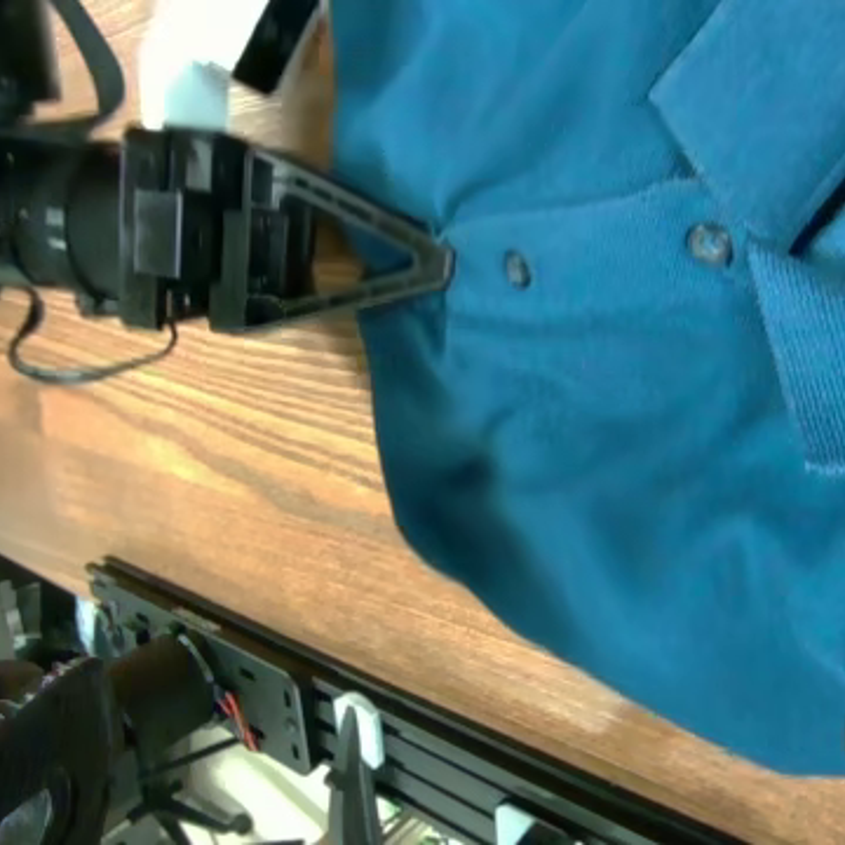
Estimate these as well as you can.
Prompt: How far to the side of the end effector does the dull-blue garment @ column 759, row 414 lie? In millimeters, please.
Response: right by 78 millimeters

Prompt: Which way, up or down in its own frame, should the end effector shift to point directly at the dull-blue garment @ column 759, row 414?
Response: down

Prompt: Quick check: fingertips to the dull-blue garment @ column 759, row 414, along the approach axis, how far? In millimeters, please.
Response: 141 millimeters

